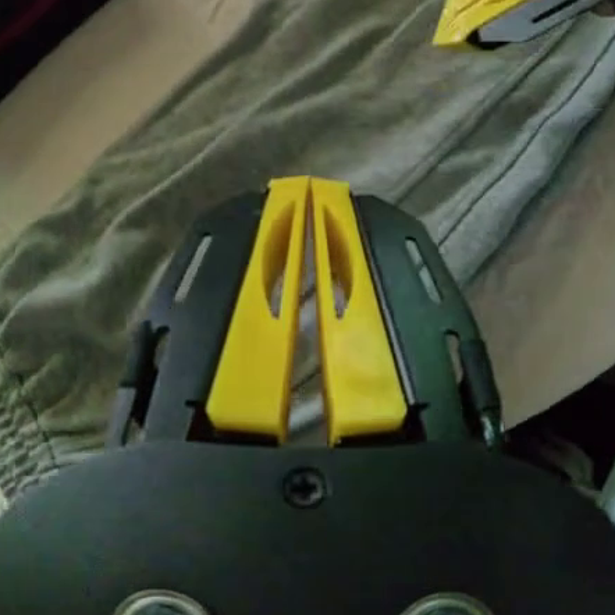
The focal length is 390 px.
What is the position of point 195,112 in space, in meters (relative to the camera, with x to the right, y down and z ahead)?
(-0.113, -0.186, 0.338)

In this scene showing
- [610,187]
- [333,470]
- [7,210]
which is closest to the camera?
[333,470]

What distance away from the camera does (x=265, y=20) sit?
33.6 centimetres

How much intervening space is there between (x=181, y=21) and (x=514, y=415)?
0.563 metres

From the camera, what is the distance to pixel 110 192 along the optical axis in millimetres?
333

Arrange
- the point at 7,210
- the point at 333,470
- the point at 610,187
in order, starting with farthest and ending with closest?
the point at 7,210 → the point at 610,187 → the point at 333,470

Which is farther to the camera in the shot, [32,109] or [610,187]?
[32,109]

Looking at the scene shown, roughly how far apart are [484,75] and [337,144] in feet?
0.480

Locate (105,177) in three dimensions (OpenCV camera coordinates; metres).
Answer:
(-0.200, -0.116, 0.337)

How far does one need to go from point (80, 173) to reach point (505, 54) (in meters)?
0.470

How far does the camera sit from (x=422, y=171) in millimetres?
266

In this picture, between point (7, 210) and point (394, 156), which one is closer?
point (394, 156)

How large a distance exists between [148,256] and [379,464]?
276 millimetres

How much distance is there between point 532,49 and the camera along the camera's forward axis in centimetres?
25.8

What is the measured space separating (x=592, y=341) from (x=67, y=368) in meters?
0.407

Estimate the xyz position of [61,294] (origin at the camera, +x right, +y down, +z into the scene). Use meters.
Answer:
(-0.195, 0.000, 0.281)

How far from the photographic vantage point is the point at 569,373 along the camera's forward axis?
0.849 feet

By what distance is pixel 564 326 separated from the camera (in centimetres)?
26.0

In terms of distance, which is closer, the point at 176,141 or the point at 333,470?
the point at 333,470

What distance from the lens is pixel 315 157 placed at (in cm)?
29.5

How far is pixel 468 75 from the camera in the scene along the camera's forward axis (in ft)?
0.909

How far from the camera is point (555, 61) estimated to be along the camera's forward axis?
0.256 metres

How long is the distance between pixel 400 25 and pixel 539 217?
0.227m
